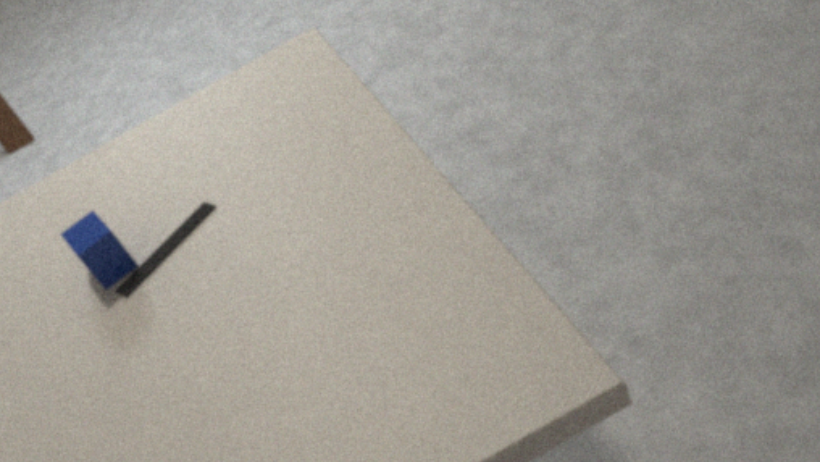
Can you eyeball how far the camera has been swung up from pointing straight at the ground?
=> 51 deg
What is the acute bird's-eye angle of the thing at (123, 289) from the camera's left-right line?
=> 53 deg
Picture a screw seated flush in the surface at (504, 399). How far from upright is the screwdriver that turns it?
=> 0 deg
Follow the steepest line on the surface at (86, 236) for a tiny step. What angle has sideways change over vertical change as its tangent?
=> 89 deg
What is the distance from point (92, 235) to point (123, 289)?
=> 71 mm
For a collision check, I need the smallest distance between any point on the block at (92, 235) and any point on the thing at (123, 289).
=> 6 mm
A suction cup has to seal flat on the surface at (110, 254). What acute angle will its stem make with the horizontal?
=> 0 deg
